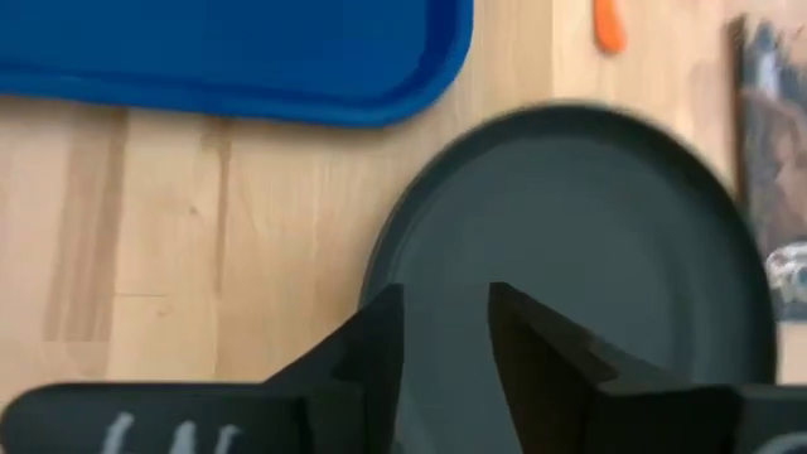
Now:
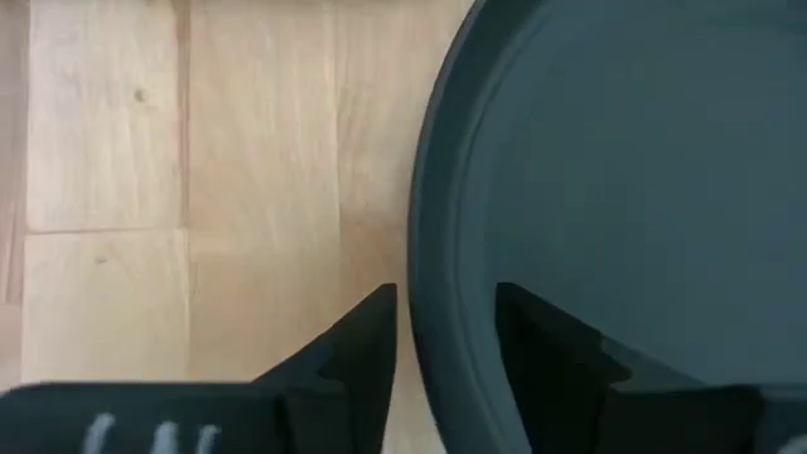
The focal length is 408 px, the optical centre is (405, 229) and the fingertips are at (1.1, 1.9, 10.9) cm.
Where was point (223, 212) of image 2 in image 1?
[242, 287]
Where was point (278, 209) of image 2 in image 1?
[276, 287]
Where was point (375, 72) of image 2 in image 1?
[344, 202]
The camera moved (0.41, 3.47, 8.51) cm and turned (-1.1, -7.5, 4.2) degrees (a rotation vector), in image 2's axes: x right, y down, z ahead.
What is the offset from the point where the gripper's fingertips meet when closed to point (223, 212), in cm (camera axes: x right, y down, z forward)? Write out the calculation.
Same point in image 1: (242, 287)
Lens distortion: small
Without the rotation = (242, 287) rotated by (1.1, 7.5, -4.2) degrees = (306, 286)
Shift in x = 306 - 223 = 83 px
Pixels from centre = 306 - 405 = -99 px
Depth = (focal length · move right - pixels from centre · move ahead) / shift = (408 · 0.41 - (-99) · 8.51) / 83 = (167.28 - (-842.49)) / 83 = 1009.77 / 83 = 12.2 cm
Right of the camera = (x - centre x) · depth / focal length = (223 - 405) · 12.2 / 408 = -5.4 cm
Down from the camera = (y - centre y) · depth / focal length = (212 - 229) · 12.2 / 408 = -0.5 cm
Offset = (right, down, depth) - fingertips = (-5.4, -0.5, 12.2) - (1.1, 1.9, 10.9) = (-6.5, -2.4, 1.3) cm
Between the fingers? no
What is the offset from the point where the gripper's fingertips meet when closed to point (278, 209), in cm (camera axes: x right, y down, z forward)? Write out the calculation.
Same point in image 1: (276, 287)
Lens distortion: small
Without the rotation = (276, 287) rotated by (1.1, 7.5, -4.2) degrees = (337, 284)
Shift in y = 284 - 209 = 75 px
Pixels from centre = 284 - 229 = 55 px
Depth = (focal length · move down - pixels from centre · move ahead) / shift = (408 · 3.47 - 55 · 8.51) / 75 = (1415.76 - 468.05) / 75 = 947.71 / 75 = 12.6 cm
Right of the camera = (x - centre x) · depth / focal length = (278 - 405) · 12.6 / 408 = -3.9 cm
Down from the camera = (y - centre y) · depth / focal length = (209 - 229) · 12.6 / 408 = -0.6 cm
Offset = (right, down, depth) - fingertips = (-3.9, -0.6, 12.6) - (1.1, 1.9, 10.9) = (-5.0, -2.5, 1.7) cm
Between the fingers? no
